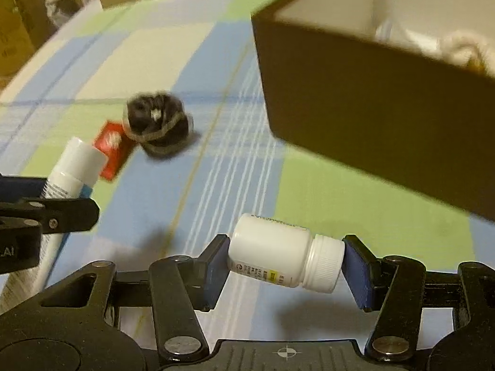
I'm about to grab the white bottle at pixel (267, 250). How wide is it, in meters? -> Around 0.023 meters, I'd say.
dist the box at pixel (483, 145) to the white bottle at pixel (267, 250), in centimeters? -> 15.1 centimeters or so.
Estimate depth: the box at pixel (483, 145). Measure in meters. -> The box at pixel (483, 145) sits about 0.196 meters away.
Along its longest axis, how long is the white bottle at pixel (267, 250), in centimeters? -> About 4.2 centimeters.
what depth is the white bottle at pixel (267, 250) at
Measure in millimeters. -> 127 millimeters or so.
